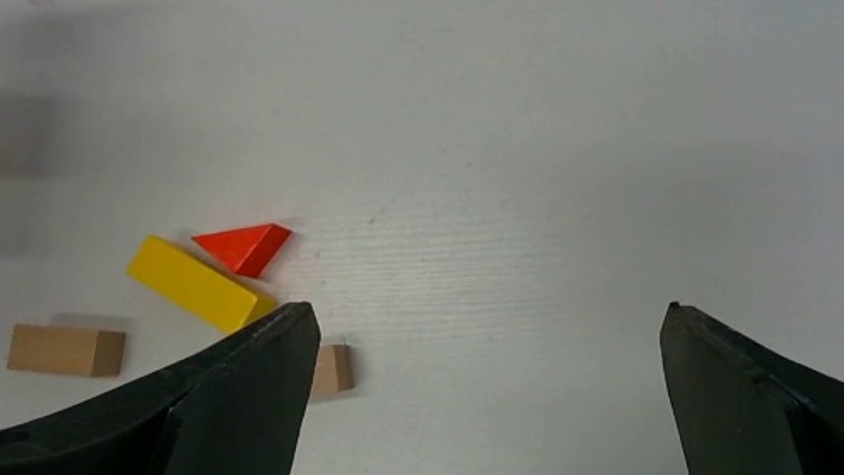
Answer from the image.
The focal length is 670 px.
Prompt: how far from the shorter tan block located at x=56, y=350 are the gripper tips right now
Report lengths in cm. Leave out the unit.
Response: 31.0

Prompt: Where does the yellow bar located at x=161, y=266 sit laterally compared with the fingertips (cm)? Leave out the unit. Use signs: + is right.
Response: -17.4

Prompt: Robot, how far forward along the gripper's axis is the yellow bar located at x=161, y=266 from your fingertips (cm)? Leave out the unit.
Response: 13.3

